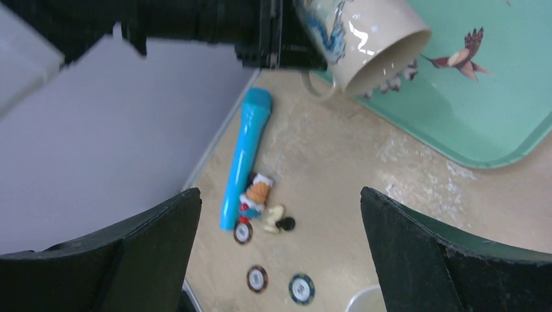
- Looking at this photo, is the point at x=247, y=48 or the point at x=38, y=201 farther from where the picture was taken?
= point at x=38, y=201
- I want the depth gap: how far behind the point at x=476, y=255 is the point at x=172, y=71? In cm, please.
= 41.0
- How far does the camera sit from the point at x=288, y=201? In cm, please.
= 42.1
